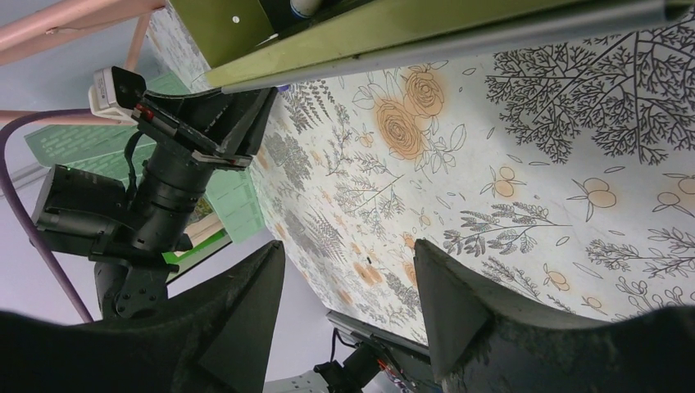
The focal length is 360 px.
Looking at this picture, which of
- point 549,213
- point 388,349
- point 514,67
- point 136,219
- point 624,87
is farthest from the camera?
point 388,349

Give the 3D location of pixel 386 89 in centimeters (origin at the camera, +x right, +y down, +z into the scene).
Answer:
(2.2, -6.8, 21.8)

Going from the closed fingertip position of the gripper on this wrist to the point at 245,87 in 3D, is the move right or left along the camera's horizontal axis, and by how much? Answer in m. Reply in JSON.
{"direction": "left", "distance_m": 0.057}

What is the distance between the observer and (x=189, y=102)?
321mm

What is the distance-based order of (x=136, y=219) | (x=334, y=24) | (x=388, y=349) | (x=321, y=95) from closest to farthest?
(x=334, y=24), (x=321, y=95), (x=136, y=219), (x=388, y=349)

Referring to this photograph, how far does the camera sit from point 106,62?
691 mm

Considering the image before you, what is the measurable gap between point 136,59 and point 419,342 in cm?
49.6

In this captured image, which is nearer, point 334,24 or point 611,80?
point 334,24

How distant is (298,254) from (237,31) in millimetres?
601

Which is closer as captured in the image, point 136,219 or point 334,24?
point 334,24

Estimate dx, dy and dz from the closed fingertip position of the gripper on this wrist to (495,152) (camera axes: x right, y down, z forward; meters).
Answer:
(0.074, -0.043, 0.030)

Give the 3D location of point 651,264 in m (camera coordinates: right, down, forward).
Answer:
(0.127, 0.027, 0.148)

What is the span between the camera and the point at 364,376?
0.681 meters

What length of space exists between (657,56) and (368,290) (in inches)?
17.54

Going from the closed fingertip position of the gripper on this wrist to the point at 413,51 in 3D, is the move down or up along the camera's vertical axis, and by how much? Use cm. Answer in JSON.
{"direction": "up", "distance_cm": 5.6}

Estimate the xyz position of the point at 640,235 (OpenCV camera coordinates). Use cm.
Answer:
(11.9, 1.4, 14.4)

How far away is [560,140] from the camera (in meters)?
0.148

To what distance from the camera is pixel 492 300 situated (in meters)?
0.080

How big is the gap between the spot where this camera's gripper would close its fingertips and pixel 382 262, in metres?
0.259

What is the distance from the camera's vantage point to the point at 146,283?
0.337 m

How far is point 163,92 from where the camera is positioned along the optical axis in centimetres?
68.8

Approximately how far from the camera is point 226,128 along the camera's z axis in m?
0.314

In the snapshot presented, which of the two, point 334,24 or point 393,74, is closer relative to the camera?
point 334,24

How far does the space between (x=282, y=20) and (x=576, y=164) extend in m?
0.195

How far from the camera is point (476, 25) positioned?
0.071 m

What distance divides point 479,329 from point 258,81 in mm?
152

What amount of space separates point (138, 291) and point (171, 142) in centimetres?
14.7
